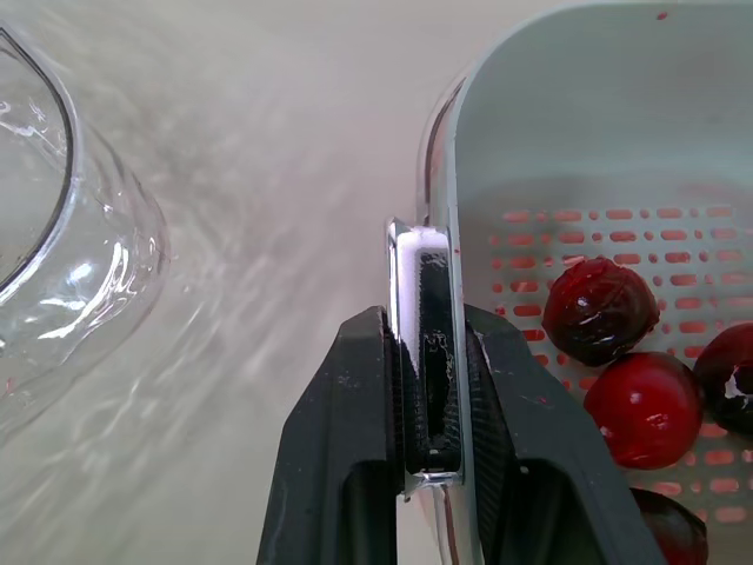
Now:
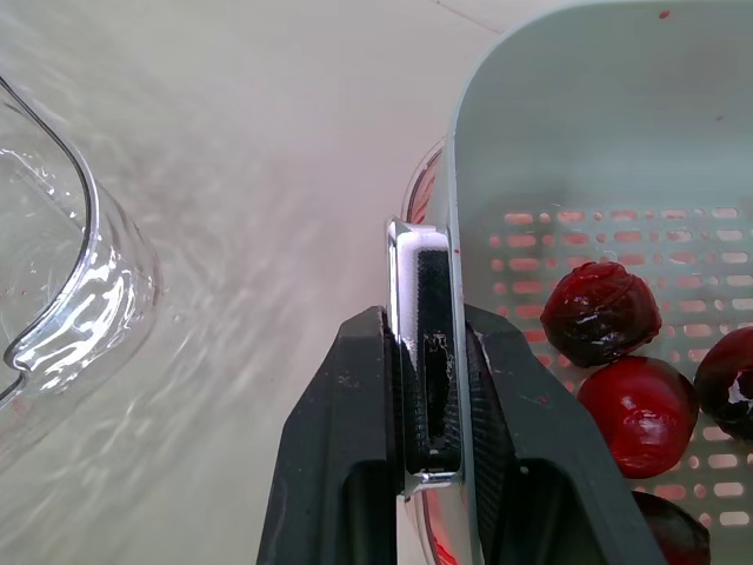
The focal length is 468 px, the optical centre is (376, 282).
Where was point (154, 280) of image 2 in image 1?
[158, 244]
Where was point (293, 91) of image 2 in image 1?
[318, 37]
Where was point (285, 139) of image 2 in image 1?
[308, 90]
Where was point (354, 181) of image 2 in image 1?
[386, 138]
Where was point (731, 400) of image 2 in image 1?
moved
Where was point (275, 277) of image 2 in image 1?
[296, 244]
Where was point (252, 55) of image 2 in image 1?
out of view
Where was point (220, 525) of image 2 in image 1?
[232, 520]
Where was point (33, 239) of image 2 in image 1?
[32, 199]
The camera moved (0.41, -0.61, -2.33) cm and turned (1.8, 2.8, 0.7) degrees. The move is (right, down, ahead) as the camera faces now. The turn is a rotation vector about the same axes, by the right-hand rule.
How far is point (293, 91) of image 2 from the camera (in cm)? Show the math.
In image 1: (318, 37)
Lens distortion: small
With the camera's turn undone = (318, 37) rotated by (-1.8, -2.8, -0.7) degrees = (293, 55)
Shift in y = 55 - 91 = -36 px
Pixels from centre = 55 - 282 = -227 px
Depth = (focal length * move down - pixels from centre * move ahead) / shift = (468 * (-0.61) - (-227) * (-2.33)) / (-36) = (-285.48 - 528.91) / (-36) = -814.39 / (-36) = 22.6 cm
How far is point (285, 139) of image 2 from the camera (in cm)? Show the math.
In image 1: (308, 90)
Lens distortion: small
With the camera's turn undone = (308, 90) rotated by (-1.8, -2.8, -0.7) degrees = (283, 106)
Shift in y = 106 - 139 = -33 px
Pixels from centre = 106 - 282 = -176 px
Depth = (focal length * move down - pixels from centre * move ahead) / shift = (468 * (-0.61) - (-176) * (-2.33)) / (-33) = (-285.48 - 410.08) / (-33) = -695.56 / (-33) = 21.1 cm
